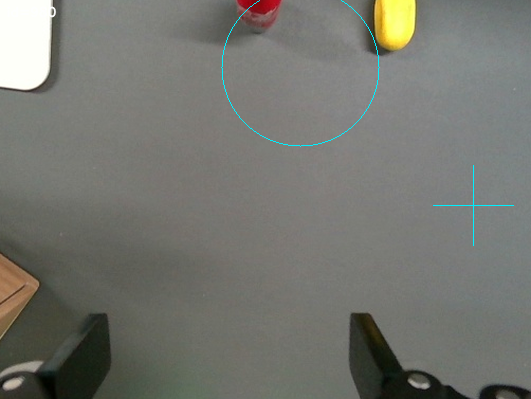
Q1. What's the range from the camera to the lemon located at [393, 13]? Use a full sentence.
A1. Along the camera's viewing axis, the lemon located at [393, 13] is 49 centimetres out.

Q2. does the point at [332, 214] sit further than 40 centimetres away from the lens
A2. yes

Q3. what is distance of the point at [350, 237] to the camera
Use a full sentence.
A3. The point at [350, 237] is at a depth of 59 centimetres.

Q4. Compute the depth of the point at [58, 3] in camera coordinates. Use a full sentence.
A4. Relative to the camera, the point at [58, 3] sits at a depth of 51 centimetres.

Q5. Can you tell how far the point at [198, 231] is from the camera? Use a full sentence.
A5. The estimated depth of the point at [198, 231] from the camera is 58 centimetres.

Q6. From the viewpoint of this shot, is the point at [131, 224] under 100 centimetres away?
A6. yes

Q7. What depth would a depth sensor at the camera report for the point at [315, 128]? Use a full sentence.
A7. Looking through the camera, the point at [315, 128] is about 56 centimetres away.

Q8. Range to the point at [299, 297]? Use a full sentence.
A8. The distance from the camera to the point at [299, 297] is 61 centimetres.

